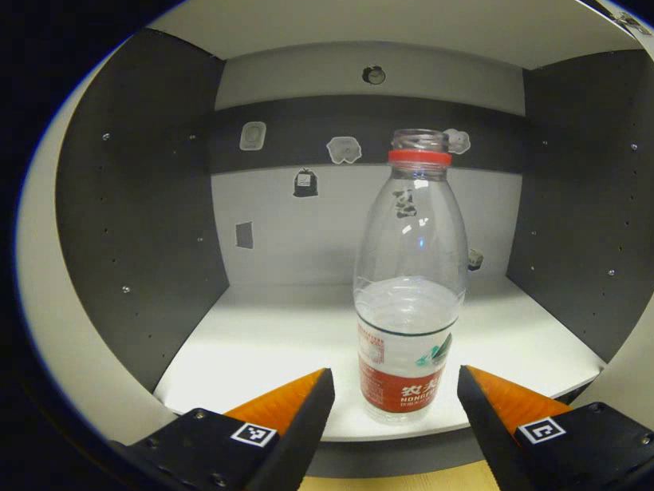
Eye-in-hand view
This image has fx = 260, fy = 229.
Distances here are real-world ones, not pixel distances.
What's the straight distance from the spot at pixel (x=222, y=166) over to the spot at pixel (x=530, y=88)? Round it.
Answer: About 0.52 m, straight-line.
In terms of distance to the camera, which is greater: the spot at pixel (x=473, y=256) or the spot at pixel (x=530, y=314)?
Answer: It would be the spot at pixel (x=473, y=256).
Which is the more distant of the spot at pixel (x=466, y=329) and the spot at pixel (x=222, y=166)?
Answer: That's the spot at pixel (x=222, y=166).
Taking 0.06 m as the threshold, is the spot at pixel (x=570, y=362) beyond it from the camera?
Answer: Yes.
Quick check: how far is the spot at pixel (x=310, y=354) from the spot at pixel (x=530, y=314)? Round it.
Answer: Approximately 0.30 m.
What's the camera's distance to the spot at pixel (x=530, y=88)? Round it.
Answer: Looks like 0.23 m.
